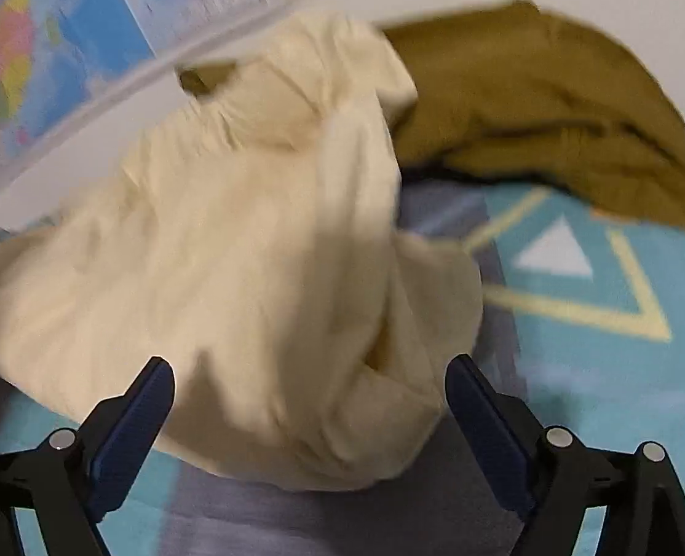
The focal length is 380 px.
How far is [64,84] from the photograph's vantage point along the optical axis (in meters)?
0.320

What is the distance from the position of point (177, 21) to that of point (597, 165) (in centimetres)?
37.0

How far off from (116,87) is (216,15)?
150 mm

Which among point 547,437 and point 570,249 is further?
point 570,249

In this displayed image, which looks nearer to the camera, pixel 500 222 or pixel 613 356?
pixel 613 356

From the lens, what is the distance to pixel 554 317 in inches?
5.86

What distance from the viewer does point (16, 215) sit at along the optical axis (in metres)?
0.488

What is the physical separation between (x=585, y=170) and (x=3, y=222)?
84.6 cm

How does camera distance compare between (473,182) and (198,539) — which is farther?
(473,182)

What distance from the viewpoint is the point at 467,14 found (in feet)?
0.735

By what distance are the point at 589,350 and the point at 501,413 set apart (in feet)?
0.270

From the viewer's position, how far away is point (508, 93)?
17.4 centimetres

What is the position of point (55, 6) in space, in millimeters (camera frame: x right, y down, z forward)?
(-309, -303, 244)

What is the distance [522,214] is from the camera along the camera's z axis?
195 mm

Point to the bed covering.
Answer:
[612, 354]

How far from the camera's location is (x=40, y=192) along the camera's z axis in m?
0.446

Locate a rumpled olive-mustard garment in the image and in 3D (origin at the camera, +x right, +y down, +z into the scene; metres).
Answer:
[551,107], at (0.114, -0.088, 0.165)

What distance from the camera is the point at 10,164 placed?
0.406m

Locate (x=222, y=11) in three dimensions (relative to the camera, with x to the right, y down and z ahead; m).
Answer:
(-0.106, -0.248, 0.277)
